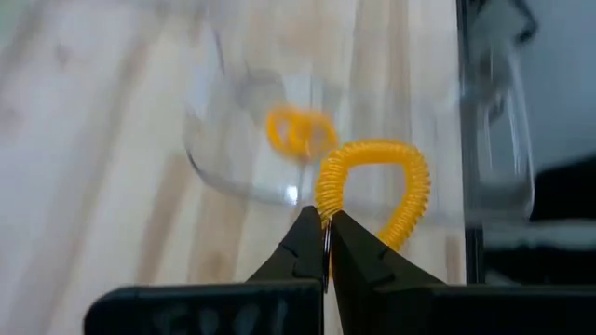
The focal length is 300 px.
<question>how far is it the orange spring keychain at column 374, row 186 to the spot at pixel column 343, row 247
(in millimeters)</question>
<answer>About 256 mm.</answer>
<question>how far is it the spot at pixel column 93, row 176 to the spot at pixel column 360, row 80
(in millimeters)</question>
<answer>About 298 mm.</answer>
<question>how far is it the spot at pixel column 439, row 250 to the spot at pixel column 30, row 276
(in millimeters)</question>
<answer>About 374 mm.</answer>
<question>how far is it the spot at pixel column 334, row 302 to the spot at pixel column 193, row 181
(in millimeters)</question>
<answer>About 177 mm.</answer>
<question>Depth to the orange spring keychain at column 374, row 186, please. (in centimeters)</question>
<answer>Roughly 32.4 cm.</answer>
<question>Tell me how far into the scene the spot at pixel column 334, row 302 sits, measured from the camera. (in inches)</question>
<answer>Roughly 11.2 in from the viewpoint.</answer>
